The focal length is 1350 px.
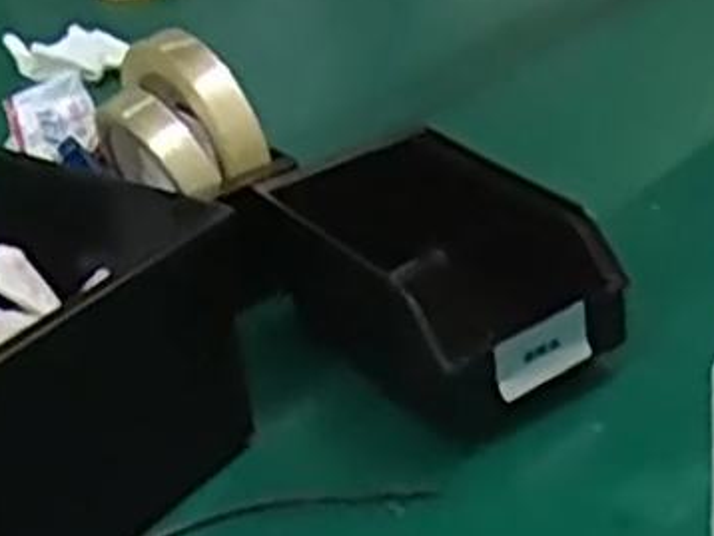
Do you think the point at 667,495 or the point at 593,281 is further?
the point at 593,281

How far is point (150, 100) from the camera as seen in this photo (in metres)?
0.675

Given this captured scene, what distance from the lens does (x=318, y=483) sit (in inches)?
22.84

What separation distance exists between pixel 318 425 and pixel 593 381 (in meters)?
0.125

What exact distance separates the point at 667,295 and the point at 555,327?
8.5 centimetres

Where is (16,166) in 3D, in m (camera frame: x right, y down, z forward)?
(-0.157, -0.047, 0.635)

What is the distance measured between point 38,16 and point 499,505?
2.170 feet

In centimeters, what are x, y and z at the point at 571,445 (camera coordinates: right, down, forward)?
(9.2, 7.6, 57.1)

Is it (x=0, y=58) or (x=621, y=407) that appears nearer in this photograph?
(x=621, y=407)

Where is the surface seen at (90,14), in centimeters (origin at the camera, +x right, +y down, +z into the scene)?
(-21.1, -20.1, 109.2)

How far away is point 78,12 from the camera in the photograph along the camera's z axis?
1089 millimetres

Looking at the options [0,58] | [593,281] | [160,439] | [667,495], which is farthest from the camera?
[0,58]

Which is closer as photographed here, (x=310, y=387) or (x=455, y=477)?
(x=455, y=477)

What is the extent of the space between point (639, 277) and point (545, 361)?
94 mm

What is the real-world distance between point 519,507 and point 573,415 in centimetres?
6.5

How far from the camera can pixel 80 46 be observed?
3.263 ft

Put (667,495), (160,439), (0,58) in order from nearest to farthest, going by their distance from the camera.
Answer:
(667,495)
(160,439)
(0,58)

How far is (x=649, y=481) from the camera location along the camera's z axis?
21.21 inches

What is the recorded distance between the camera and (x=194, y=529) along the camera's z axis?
56.3cm

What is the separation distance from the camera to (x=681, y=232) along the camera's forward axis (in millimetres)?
682

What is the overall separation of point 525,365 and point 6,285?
0.226 metres

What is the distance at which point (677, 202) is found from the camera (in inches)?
27.85

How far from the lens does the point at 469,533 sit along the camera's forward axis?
530 mm
